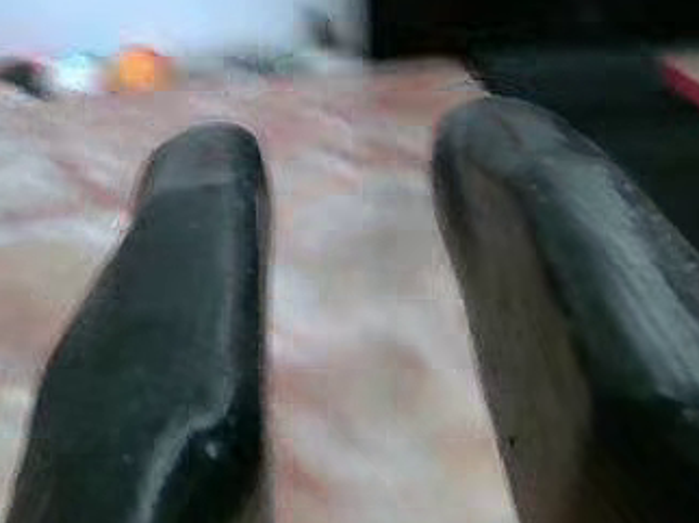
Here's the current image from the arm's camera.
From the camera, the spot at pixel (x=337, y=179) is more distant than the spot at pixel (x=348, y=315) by 182 mm.
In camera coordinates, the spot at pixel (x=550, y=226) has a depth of 73 mm.
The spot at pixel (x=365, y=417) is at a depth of 351 mm.
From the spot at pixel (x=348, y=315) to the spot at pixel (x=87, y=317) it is 357 mm.
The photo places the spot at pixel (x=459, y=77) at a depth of 891 mm.
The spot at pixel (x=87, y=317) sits 72 mm from the camera.
